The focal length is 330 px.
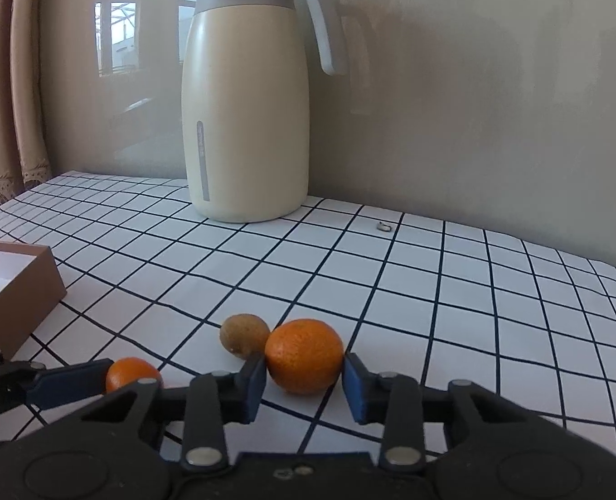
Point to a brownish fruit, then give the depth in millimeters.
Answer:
(244, 335), 176 millimeters

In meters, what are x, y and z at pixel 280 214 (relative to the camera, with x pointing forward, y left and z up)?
(0.345, 0.028, 0.037)

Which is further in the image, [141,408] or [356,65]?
[356,65]

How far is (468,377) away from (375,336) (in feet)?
0.210

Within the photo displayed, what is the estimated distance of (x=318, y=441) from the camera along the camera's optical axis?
140mm

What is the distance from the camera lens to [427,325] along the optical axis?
0.693 ft

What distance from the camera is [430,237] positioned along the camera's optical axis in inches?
12.49

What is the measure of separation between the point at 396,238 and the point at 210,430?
10.93 inches

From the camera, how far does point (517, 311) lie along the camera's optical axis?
0.727 ft

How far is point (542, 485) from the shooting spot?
3.8 cm

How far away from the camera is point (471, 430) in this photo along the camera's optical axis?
61 mm

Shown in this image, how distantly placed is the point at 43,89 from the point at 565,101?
953 mm

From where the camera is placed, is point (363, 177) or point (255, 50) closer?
point (255, 50)

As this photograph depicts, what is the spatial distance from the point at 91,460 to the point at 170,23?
20.81 inches

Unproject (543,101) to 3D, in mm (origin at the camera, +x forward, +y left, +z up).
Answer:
(269, -248, 164)

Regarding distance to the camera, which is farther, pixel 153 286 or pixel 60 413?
pixel 153 286

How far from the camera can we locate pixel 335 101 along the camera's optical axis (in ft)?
1.187

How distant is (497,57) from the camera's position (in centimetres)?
27.0
